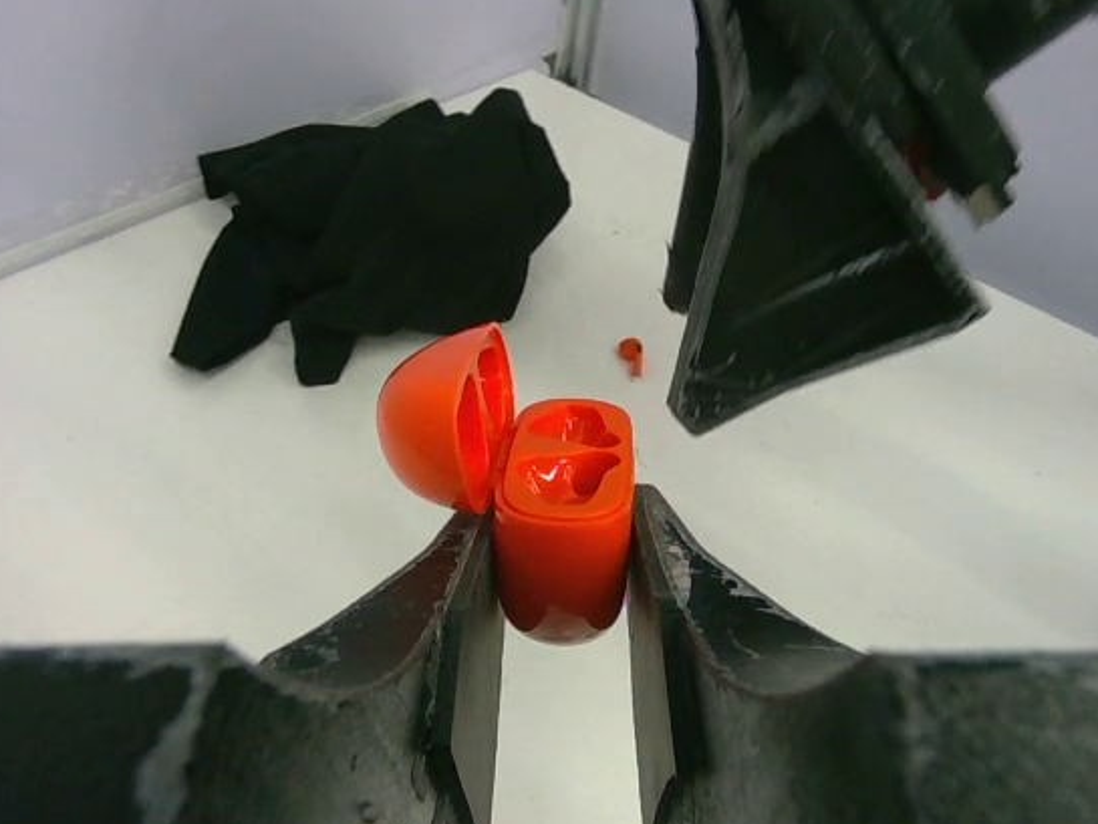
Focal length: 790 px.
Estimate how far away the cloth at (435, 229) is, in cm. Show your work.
True size: about 24.8 cm
Endpoints: (195, 281), (569, 201)
Size in pixels = sqrt((569 - 195)^2 + (281 - 201)^2) = 382 px
Distance = focal length * true size / size in pixels = 790 * 24.8 / 382 = 51.3 cm
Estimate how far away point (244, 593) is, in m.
0.376
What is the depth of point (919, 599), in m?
0.425
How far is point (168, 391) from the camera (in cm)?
45.8
